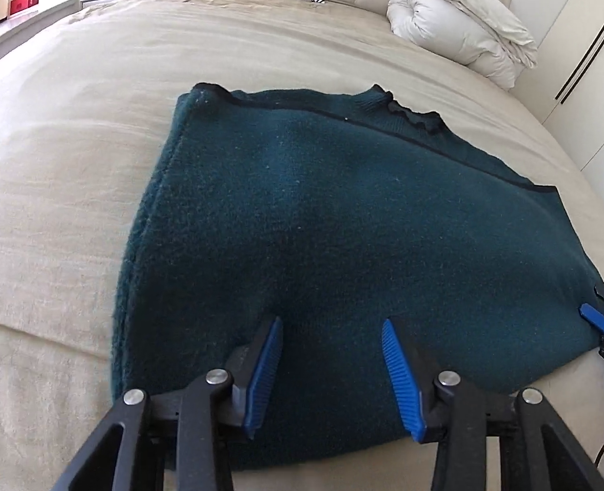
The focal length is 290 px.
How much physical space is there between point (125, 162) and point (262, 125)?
0.329 ft

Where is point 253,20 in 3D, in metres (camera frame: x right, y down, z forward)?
(-0.113, -0.458, 0.462)

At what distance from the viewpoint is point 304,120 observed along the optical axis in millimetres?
210

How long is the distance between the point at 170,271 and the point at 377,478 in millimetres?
128

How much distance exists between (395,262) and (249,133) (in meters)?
0.129

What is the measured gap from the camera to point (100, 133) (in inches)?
6.59

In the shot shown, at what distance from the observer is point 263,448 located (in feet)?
0.297

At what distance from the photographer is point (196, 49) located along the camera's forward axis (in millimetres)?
299

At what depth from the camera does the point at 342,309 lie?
0.442 feet

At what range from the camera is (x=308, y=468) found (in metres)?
0.093

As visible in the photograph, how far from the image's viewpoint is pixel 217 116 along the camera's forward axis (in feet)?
0.631

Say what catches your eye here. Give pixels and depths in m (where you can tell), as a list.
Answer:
- beige bed [44, 202]
- rolled white duvet [463, 16]: 0.763 m
- dark teal fleece garment [352, 226]: 0.160 m

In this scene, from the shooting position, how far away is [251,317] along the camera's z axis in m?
0.121

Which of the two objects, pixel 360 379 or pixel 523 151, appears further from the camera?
pixel 523 151

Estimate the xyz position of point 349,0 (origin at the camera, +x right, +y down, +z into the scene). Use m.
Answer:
(0.218, -1.350, 1.165)

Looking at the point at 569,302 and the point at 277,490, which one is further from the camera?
the point at 569,302

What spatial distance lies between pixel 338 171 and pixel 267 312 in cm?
10.6
